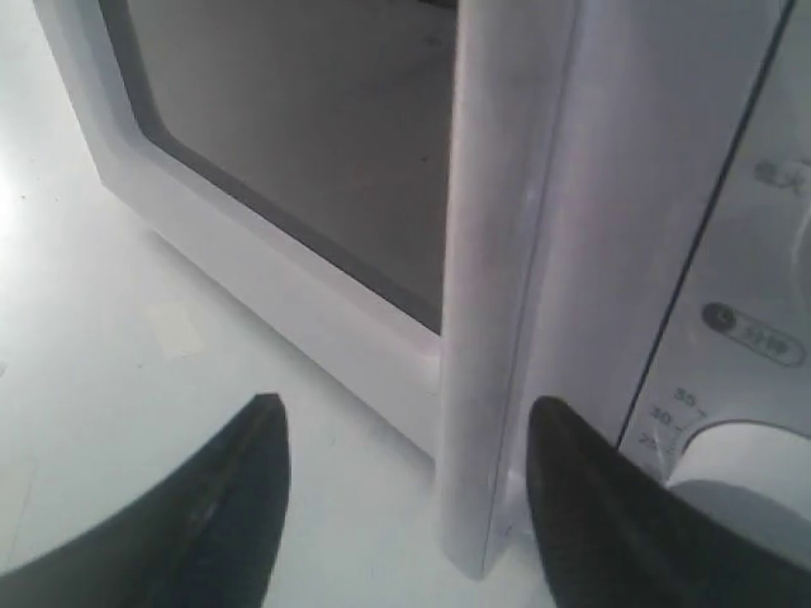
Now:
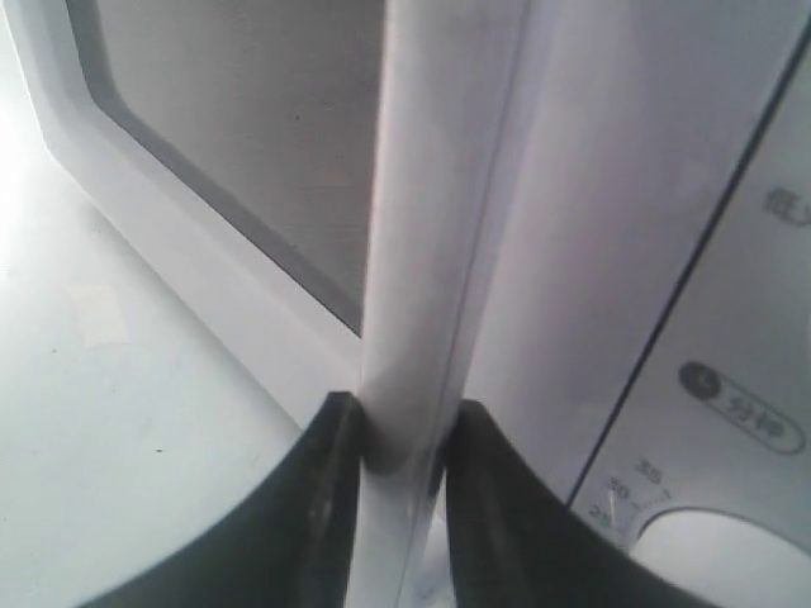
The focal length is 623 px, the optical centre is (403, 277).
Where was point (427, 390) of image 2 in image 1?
moved
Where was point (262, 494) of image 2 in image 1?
on the gripper
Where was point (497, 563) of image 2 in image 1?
on the gripper
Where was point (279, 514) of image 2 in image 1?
on the gripper
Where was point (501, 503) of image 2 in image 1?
on the gripper
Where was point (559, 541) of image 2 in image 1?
on the gripper
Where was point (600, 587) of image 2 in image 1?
on the gripper
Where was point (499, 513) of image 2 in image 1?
on the gripper
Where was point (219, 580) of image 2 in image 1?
on the gripper
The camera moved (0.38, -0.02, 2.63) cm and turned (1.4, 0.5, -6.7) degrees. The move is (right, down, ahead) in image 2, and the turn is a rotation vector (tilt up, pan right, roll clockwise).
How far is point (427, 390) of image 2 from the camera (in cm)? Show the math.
In image 1: it moved, so can't triangulate
Estimated depth ≈ 10.6 cm
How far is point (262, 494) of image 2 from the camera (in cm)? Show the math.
In image 1: it moves with the camera, so can't triangulate
Estimated depth ≈ 8.1 cm
